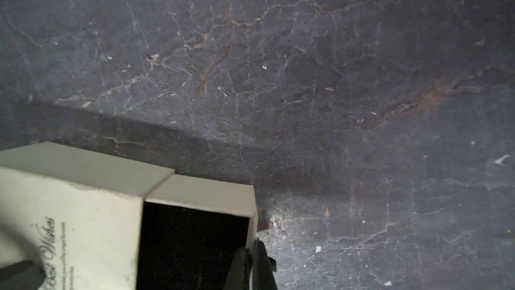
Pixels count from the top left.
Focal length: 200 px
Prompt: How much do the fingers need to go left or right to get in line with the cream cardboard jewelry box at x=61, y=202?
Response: 0.083 m left.

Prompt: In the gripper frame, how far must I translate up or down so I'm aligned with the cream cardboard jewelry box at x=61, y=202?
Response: 0.030 m up.

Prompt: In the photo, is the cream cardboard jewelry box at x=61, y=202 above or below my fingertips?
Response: Above.

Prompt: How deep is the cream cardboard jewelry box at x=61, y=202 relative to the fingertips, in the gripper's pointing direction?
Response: 0.005 m.

